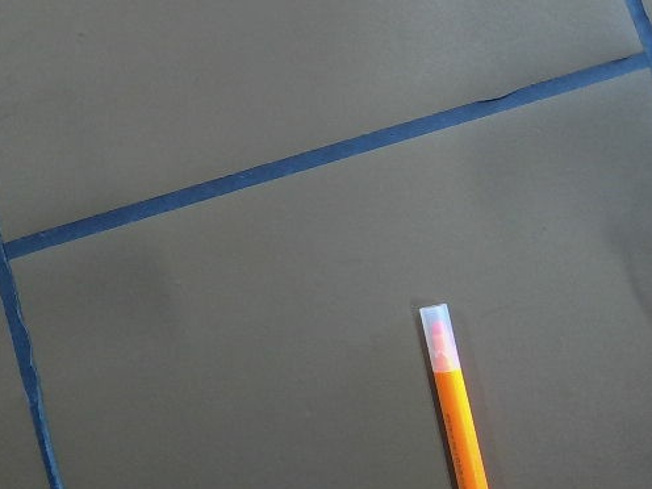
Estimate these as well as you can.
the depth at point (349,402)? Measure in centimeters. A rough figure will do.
34 centimetres
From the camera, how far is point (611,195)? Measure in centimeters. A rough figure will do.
36 centimetres
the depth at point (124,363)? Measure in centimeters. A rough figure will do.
34 centimetres
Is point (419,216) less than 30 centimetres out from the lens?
no
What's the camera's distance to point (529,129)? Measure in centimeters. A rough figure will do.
36 centimetres
